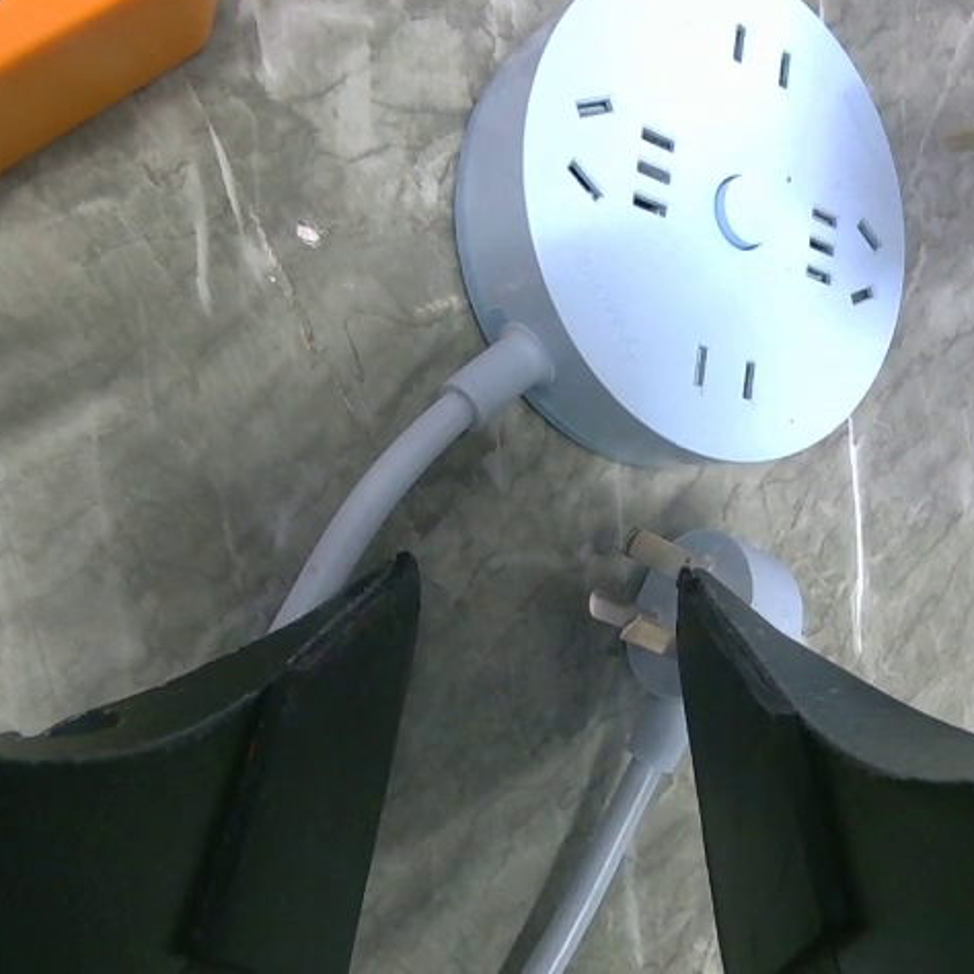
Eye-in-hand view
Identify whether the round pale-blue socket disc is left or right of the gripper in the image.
right
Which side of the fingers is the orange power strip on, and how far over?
left by 62 millimetres
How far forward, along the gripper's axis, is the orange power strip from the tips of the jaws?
approximately 24 millimetres
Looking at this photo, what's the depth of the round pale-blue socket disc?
approximately 152 millimetres
